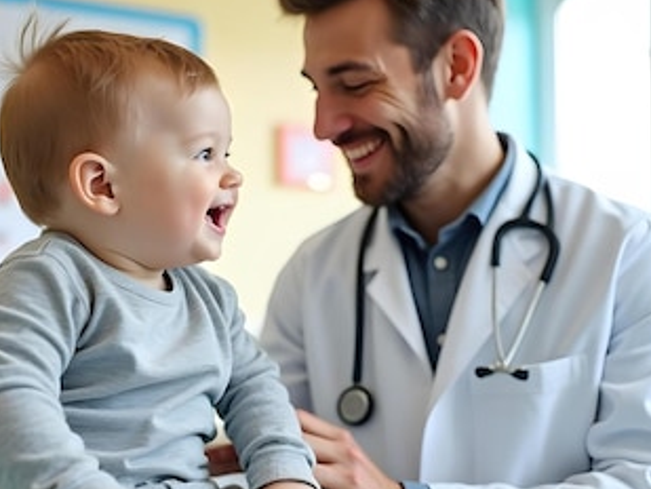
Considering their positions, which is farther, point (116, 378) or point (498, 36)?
point (498, 36)

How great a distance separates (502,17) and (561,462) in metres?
0.69

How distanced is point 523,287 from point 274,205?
8.07 feet

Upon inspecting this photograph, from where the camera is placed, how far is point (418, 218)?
1647 millimetres

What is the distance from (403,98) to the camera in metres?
1.59

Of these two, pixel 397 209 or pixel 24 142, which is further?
pixel 397 209

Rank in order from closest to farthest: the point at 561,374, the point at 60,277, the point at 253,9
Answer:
the point at 60,277
the point at 561,374
the point at 253,9

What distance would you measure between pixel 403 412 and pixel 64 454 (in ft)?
2.25

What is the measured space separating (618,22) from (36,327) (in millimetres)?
3297

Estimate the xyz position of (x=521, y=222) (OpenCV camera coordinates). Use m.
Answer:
(0.26, -0.03, 1.47)

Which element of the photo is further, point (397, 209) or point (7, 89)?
point (397, 209)

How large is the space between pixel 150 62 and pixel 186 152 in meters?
0.09

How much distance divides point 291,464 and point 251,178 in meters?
2.86

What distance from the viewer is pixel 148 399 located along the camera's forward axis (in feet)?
3.24

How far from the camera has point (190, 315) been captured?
1.07m

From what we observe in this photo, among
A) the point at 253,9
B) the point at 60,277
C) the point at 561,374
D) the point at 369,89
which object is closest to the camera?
the point at 60,277

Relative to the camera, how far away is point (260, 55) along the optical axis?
3.87m

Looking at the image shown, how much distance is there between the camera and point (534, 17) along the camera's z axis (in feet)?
13.8

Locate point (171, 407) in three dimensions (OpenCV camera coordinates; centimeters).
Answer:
(-14, 15, 99)

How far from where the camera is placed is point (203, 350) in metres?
1.03

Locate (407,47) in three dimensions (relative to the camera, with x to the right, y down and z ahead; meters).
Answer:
(0.12, -0.28, 1.59)

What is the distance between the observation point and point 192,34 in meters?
3.72

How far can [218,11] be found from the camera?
380 centimetres
